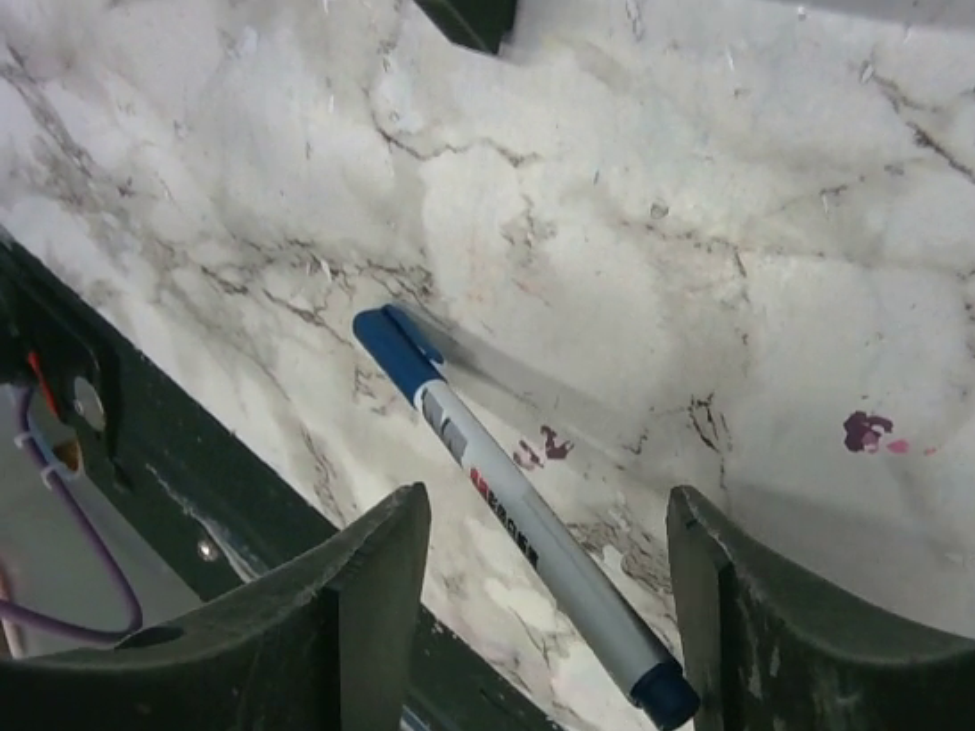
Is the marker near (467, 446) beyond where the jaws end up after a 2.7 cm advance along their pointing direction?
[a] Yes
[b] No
b
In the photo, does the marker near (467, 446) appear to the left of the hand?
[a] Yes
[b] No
a
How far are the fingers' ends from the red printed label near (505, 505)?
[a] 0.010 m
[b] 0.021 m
a
